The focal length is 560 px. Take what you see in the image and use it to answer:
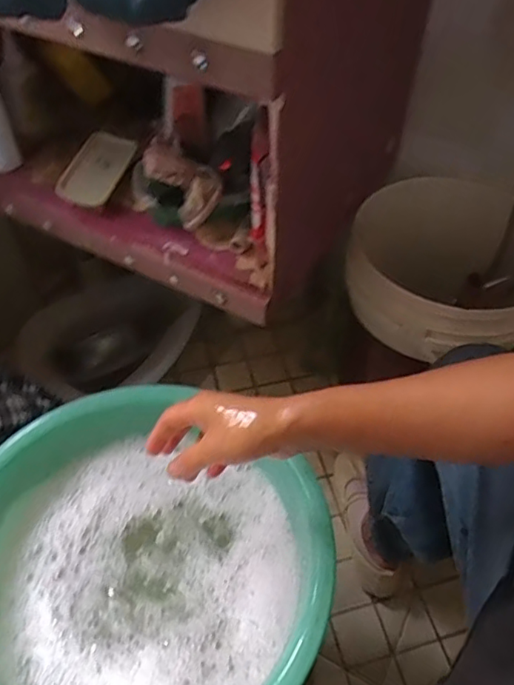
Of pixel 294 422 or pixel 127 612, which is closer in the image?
pixel 294 422

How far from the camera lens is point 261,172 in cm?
57.0

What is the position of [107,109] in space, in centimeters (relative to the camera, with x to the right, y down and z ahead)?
(-25.0, -39.2, 94.1)

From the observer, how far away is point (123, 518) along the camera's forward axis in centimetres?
59.2

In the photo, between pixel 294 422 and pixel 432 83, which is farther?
pixel 432 83

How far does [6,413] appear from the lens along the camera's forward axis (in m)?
0.63

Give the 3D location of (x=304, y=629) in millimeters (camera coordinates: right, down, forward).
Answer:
(40, 239, 468)

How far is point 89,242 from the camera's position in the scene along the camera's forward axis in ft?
2.51

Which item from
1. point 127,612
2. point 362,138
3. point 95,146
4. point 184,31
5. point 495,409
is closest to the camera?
point 495,409

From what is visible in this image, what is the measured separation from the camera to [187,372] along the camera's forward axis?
3.824 ft

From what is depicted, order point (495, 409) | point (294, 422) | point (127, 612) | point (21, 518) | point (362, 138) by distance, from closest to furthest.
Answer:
point (495, 409) < point (294, 422) < point (127, 612) < point (21, 518) < point (362, 138)

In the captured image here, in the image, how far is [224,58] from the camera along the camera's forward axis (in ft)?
1.55

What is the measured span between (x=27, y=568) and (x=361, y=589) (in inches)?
19.82

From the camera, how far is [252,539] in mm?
575

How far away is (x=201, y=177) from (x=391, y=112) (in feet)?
1.28

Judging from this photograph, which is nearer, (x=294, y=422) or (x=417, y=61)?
(x=294, y=422)

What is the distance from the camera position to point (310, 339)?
1.21 meters

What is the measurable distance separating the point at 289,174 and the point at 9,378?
1.787 feet

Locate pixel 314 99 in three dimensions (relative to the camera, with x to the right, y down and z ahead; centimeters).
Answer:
(8.6, -36.1, 82.6)

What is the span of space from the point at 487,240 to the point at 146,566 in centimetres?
65.8

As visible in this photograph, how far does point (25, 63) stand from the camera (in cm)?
85.0

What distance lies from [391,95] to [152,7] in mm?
595

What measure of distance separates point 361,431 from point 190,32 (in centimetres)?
35.3
